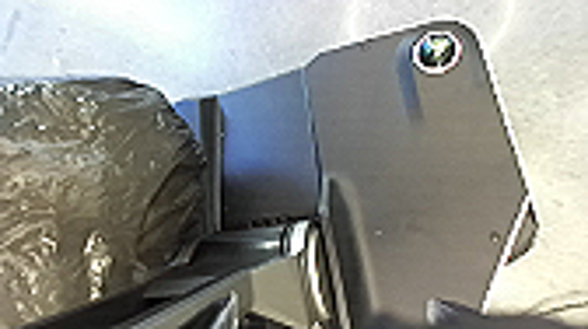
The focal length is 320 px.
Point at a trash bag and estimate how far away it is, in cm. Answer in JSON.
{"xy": [103, 159], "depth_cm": 28.3}
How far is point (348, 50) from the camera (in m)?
0.444
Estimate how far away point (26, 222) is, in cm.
24.3
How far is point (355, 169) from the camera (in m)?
0.412
